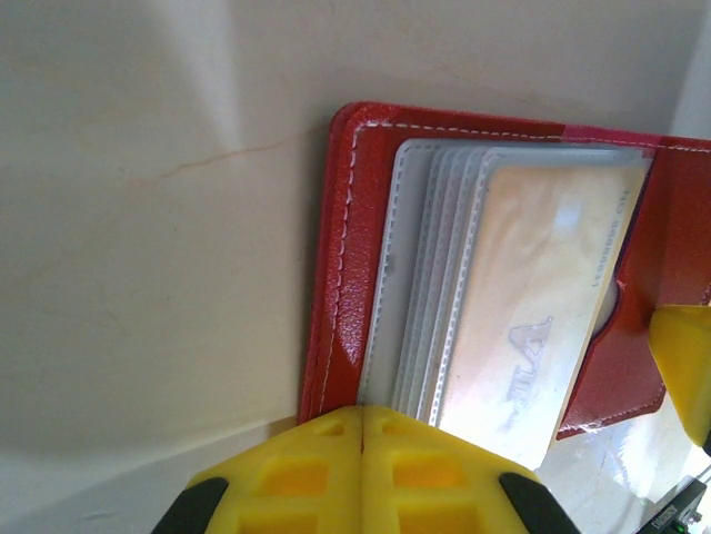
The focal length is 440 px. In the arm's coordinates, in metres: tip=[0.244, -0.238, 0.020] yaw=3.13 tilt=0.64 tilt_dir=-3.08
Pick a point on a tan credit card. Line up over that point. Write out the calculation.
Tan credit card: pixel (544, 289)
Where the gripper would land: (352, 418)
Error right in the image ≈ 0.041 m
Error up in the image ≈ 0.025 m
Image right, in the arm's axes = (cos(yaw), sin(yaw)) = (cos(3.13), sin(3.13)) = (-1.000, 0.012)
Image up, in the arm's axes = (-sin(yaw), cos(yaw)) = (-0.012, -1.000)
Move = error right · image right + error up · image up = 0.041 · (-1.000, 0.012) + 0.025 · (-0.012, -1.000) = (-0.041, -0.025) m
Goal = tip + move = (0.244, -0.238) + (-0.041, -0.025) = (0.203, -0.263) m
Length of the move = √((-0.041)² + (-0.025)²) = 0.048 m
Lined up before the move (within 0.02 m)? 0.048 ≥ 0.02, so no
